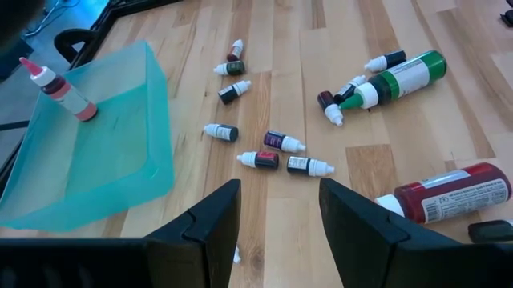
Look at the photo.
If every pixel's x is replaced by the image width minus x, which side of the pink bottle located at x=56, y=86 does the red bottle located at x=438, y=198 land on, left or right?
left

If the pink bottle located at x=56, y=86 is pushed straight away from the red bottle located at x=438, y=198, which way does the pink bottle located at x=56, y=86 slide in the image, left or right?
left

